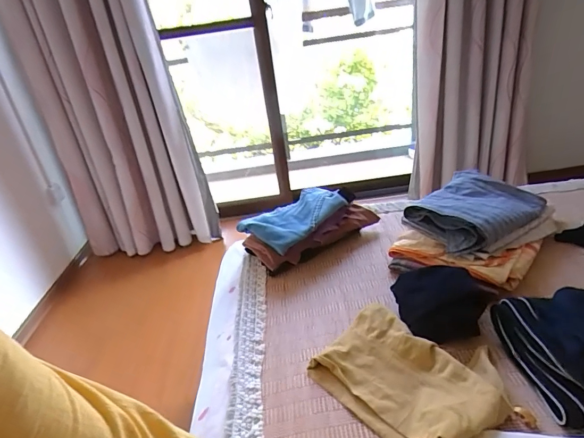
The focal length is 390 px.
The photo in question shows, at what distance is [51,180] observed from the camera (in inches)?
83.45

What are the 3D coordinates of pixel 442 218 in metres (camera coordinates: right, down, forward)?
(0.331, -0.001, 0.866)

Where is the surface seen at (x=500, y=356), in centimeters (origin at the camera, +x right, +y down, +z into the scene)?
(33.7, 22.2, 63.5)

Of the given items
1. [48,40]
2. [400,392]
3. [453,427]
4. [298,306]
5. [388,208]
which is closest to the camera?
[453,427]

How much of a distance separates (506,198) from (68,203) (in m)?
2.149

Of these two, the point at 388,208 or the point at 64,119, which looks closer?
the point at 388,208

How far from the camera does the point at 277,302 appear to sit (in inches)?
33.33

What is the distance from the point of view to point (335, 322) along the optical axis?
0.762 meters

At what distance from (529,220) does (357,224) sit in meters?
0.389

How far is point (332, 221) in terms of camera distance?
97.9 centimetres

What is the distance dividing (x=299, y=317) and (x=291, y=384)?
167 millimetres

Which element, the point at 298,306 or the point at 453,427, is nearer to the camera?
the point at 453,427

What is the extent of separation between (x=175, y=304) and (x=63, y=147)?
103.5 centimetres

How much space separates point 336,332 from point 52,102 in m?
2.013

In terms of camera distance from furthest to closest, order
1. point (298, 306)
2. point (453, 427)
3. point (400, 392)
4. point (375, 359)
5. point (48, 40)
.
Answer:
point (48, 40) → point (298, 306) → point (375, 359) → point (400, 392) → point (453, 427)

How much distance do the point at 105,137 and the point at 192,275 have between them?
85.5 cm

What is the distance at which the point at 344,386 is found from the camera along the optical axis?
2.031 feet

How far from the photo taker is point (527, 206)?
924mm

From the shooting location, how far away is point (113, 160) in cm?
208.8

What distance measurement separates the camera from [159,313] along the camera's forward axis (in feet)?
6.925

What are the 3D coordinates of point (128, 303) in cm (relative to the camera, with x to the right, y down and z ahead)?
(-89.5, 46.4, 215.0)

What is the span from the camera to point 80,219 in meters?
2.248

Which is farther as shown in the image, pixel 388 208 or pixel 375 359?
pixel 388 208
